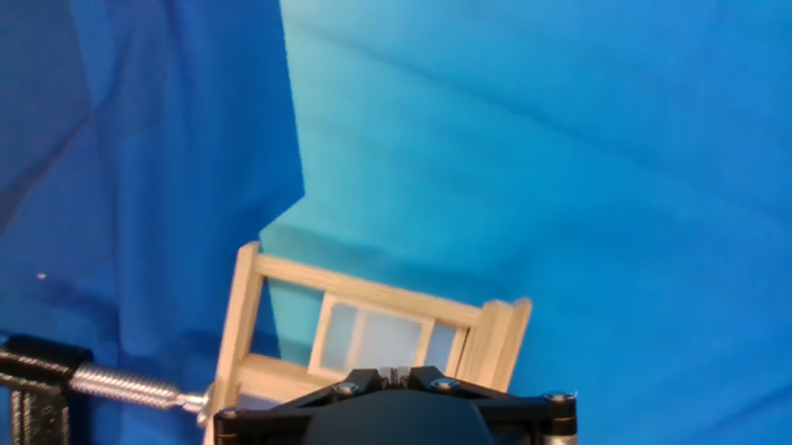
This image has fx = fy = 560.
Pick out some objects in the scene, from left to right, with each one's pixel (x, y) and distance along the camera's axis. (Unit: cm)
- black metal clamp: [38, 373], 27.0 cm
- wooden frame: [486, 343], 28.0 cm

